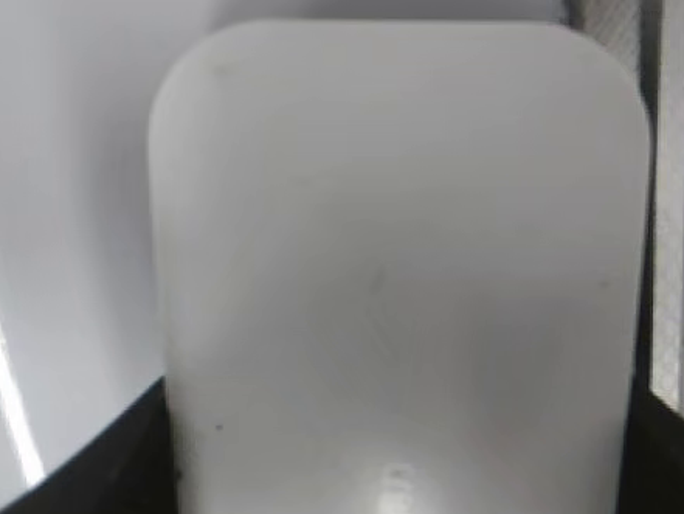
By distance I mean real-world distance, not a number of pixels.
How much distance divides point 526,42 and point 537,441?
0.161 feet

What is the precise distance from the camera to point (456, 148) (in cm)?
8.7

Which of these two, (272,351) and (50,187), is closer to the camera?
(272,351)

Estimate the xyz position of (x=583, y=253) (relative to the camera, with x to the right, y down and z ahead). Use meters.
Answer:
(0.029, 0.000, 0.089)

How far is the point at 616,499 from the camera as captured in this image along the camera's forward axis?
0.10 meters

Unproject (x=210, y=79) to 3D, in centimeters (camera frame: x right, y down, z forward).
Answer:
(-1.5, -2.0, 8.8)

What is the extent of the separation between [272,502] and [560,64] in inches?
2.59

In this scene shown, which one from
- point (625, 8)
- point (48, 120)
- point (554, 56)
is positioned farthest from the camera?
point (48, 120)

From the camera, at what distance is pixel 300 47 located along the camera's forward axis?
8.5 centimetres

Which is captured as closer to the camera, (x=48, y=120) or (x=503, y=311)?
(x=503, y=311)

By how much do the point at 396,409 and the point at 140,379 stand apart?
2.66 inches

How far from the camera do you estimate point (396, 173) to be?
0.09m

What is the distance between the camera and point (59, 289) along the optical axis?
142mm

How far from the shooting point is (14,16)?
12.6 centimetres

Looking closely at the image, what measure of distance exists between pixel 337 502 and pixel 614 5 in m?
0.08

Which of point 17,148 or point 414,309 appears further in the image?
point 17,148

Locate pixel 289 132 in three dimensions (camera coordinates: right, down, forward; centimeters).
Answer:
(-0.6, -1.4, 8.8)

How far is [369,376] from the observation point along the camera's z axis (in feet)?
0.31

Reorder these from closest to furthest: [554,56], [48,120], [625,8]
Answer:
[554,56], [625,8], [48,120]

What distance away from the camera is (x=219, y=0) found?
0.12 m

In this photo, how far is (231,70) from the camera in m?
0.09

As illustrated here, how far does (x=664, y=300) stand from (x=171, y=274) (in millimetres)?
81
